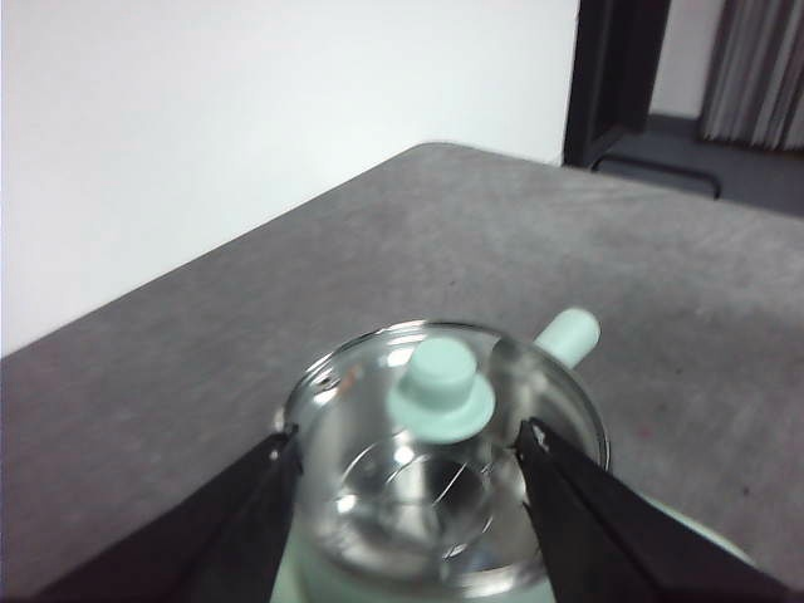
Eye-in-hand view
[request] How far must I push the gripper forward so the fingertips line up with the knob at <440, 388> in centimeters?
[reply] 11.8 cm
[request] how much to nudge the hand left or right for the knob at <440, 388>
Answer in centimeters.
[reply] right: 1.2 cm
